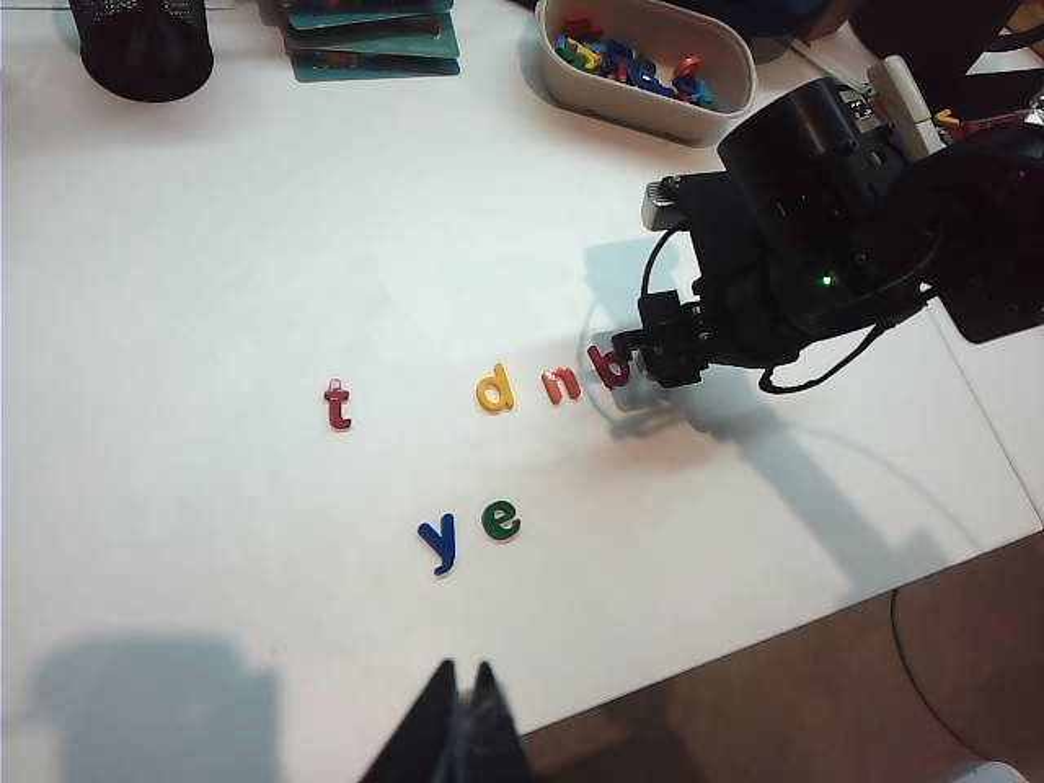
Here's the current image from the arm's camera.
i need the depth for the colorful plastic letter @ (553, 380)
20.0 inches.
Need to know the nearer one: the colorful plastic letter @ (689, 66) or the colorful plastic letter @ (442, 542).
The colorful plastic letter @ (442, 542).
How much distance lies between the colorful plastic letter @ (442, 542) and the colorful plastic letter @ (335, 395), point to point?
4.4 inches.
